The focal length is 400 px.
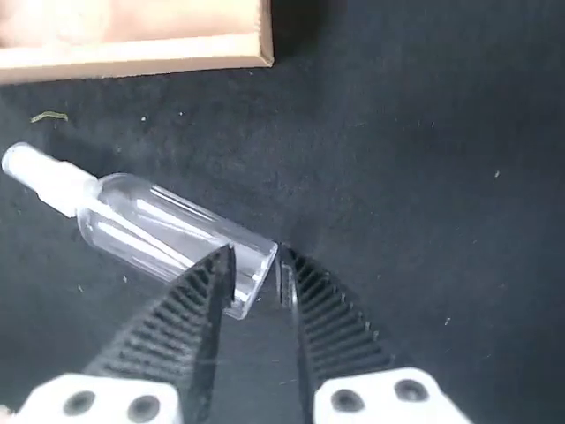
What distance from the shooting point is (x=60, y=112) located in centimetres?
21.1

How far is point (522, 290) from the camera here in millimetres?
208

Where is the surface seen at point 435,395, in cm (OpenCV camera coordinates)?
(3.0, 3.5, 7.6)

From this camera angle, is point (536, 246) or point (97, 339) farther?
point (97, 339)

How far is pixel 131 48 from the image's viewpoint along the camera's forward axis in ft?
0.497

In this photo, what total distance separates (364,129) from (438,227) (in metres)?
0.063

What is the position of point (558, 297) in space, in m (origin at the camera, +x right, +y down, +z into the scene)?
(0.145, 0.046, 0.207)

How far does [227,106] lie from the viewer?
0.202 metres

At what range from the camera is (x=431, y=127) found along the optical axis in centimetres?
19.5

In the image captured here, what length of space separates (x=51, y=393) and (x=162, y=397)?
2.1 cm

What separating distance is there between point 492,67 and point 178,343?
0.182 metres

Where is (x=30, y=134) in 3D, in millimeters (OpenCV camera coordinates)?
(-132, -39, 215)

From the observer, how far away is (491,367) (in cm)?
21.9

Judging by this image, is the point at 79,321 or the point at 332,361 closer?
the point at 332,361

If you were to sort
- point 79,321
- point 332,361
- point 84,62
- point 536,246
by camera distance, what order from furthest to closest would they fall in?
1. point 79,321
2. point 536,246
3. point 84,62
4. point 332,361

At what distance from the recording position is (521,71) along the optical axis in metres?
0.186

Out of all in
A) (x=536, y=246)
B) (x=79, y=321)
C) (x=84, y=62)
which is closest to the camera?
(x=84, y=62)

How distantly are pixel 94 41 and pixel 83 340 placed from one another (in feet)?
0.554

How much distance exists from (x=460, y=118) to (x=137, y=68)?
0.495ft

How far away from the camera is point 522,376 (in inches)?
8.60

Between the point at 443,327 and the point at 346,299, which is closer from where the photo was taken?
the point at 346,299

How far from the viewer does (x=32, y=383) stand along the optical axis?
0.823ft

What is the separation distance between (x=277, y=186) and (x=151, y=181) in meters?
0.067
